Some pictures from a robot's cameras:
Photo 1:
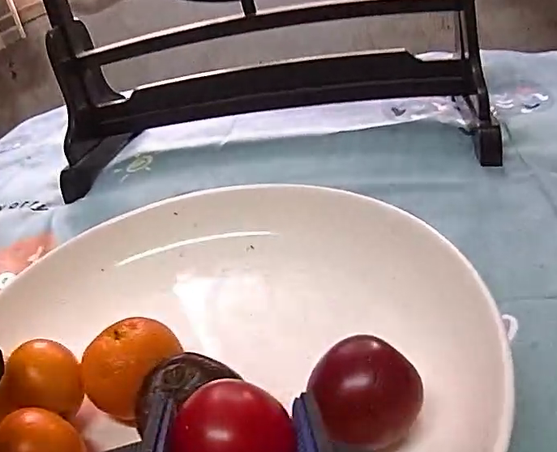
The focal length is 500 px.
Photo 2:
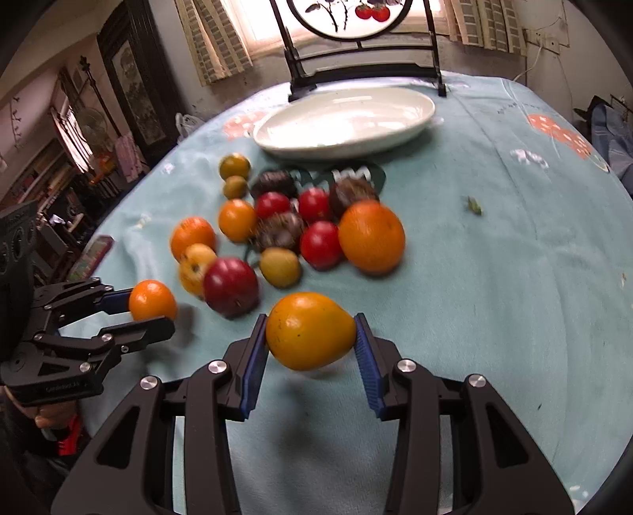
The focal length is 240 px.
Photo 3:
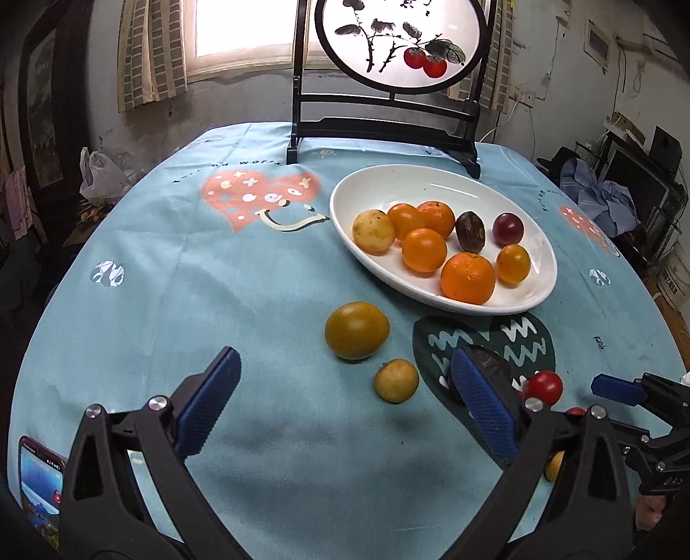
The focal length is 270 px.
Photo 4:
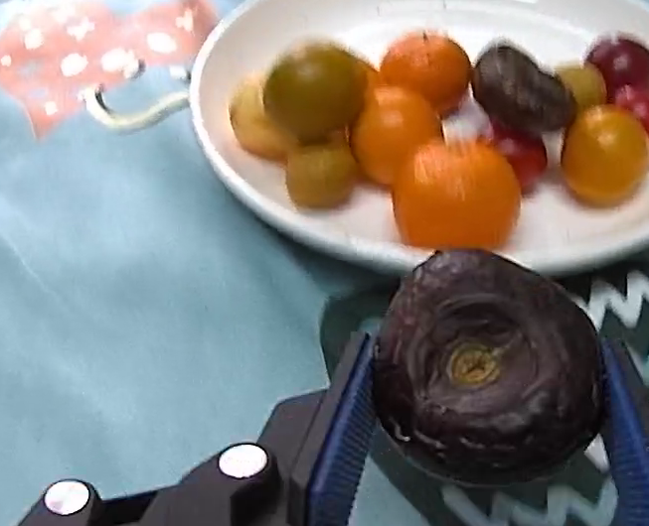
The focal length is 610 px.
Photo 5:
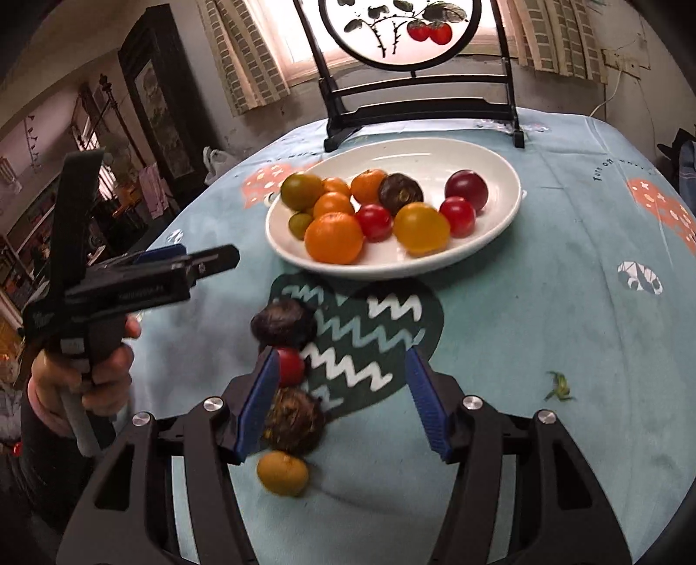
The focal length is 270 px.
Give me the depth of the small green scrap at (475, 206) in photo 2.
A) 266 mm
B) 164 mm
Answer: B
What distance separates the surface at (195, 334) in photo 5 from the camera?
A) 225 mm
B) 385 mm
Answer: A
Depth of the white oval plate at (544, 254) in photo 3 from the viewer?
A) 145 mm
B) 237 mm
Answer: B
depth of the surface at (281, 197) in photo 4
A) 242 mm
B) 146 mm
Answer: A
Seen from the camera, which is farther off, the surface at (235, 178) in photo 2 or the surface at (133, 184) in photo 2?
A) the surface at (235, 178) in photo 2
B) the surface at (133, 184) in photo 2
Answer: B
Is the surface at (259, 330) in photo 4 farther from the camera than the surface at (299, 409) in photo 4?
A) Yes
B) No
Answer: A
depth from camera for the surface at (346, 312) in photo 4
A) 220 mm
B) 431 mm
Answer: A
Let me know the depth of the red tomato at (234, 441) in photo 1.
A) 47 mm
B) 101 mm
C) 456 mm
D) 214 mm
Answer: B
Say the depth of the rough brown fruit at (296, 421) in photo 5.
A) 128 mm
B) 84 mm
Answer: A
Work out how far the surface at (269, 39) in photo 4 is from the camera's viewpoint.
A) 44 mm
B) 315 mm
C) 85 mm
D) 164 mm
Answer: B
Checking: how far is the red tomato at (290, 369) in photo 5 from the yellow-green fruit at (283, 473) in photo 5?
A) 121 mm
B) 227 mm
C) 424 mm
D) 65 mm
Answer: D
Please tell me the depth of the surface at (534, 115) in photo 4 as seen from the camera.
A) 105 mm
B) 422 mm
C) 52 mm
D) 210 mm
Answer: D
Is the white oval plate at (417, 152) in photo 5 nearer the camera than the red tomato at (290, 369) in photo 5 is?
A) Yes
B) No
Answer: B
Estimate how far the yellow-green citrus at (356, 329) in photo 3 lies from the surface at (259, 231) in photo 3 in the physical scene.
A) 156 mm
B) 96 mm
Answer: A
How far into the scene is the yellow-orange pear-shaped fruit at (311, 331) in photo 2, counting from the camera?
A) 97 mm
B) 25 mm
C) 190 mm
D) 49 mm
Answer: A
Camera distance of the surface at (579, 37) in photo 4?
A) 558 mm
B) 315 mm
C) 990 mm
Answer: B
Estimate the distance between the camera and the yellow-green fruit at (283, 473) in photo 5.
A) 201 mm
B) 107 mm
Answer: B
